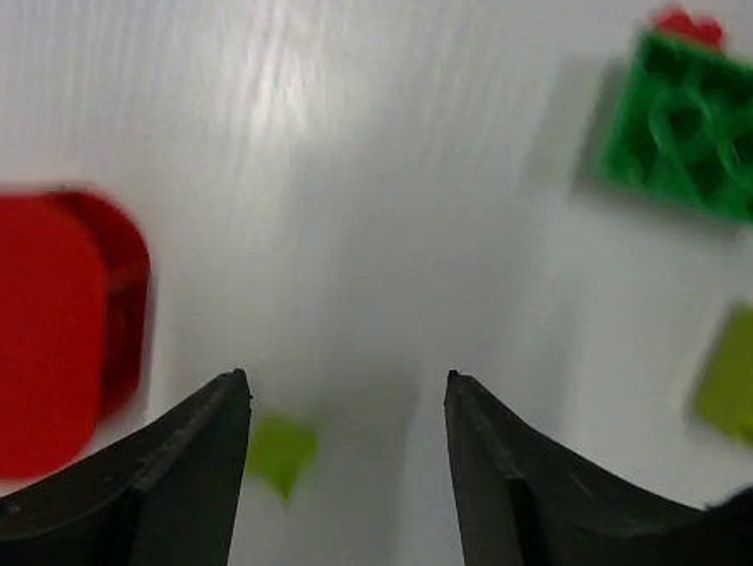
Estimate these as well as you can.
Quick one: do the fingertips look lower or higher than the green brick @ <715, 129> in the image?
Lower

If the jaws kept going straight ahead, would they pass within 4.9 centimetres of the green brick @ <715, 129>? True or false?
False

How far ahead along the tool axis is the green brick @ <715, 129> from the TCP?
0.04 metres

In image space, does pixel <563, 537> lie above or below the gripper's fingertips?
Below

